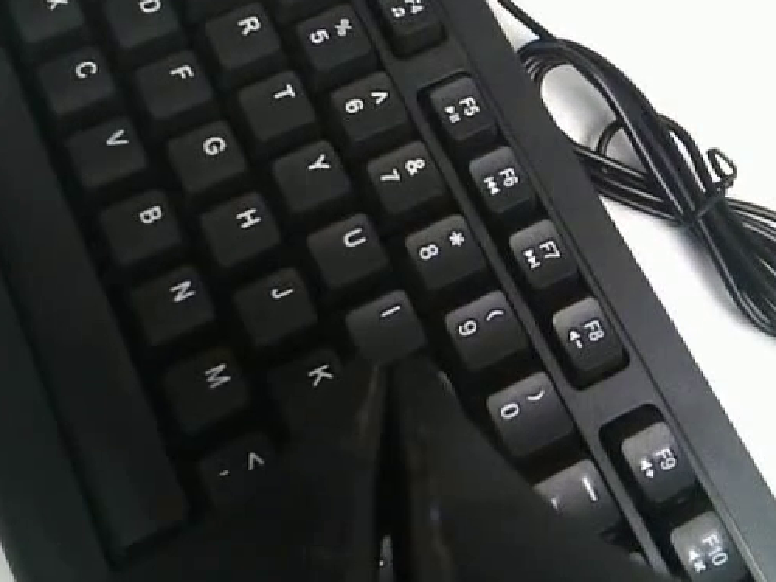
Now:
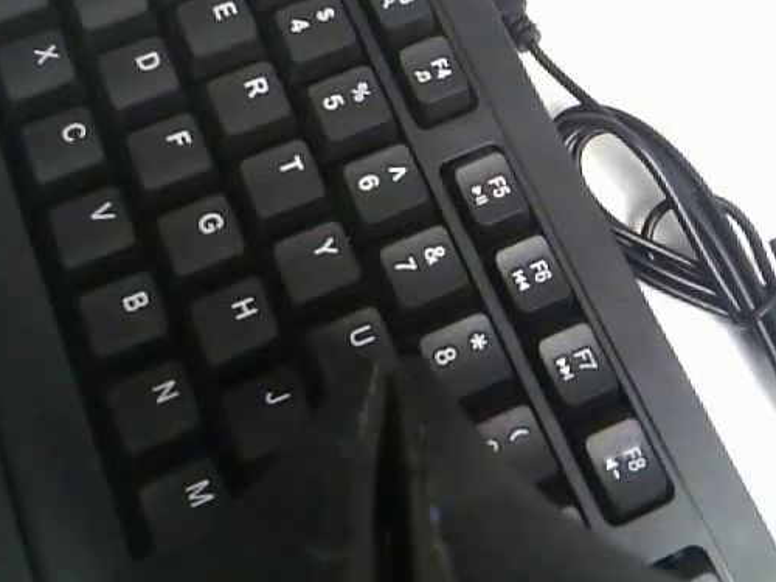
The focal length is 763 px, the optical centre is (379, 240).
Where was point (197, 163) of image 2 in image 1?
[200, 95]
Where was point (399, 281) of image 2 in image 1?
[385, 191]
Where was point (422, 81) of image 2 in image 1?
[398, 16]
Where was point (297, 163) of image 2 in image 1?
[289, 91]
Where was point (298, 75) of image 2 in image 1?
[287, 14]
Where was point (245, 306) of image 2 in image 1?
[249, 216]
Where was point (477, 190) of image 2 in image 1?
[450, 109]
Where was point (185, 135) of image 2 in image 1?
[187, 69]
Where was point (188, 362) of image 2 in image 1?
[201, 267]
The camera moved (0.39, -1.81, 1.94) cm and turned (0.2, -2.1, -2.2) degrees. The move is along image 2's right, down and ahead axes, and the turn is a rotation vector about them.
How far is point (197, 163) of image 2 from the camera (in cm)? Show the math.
In image 1: (200, 95)
Lens distortion: small
Without the rotation = (200, 95) rotated by (-0.2, 2.1, 2.2) degrees = (235, 93)
Parallax in y = 93 − 163 = -70 px
Pixels from centre = 93 − 240 = -147 px
Depth = (focal length × move down − pixels from centre × move ahead) ÷ parallax = (763 × (-1.81) − (-147) × 1.94) ÷ (-70) = (-1381.03 − (-285.18)) ÷ (-70) = -1095.85 ÷ (-70) = 15.7 cm
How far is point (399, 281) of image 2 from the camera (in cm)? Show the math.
In image 1: (385, 191)
Lens distortion: small
Without the rotation = (385, 191) rotated by (-0.2, 2.1, 2.2) degrees = (415, 194)
Parallax in y = 194 − 281 = -87 px
Pixels from centre = 194 − 240 = -46 px
Depth = (focal length × move down − pixels from centre × move ahead) ÷ parallax = (763 × (-1.81) − (-46) × 1.94) ÷ (-87) = (-1381.03 − (-89.24)) ÷ (-87) = -1291.79 ÷ (-87) = 14.8 cm
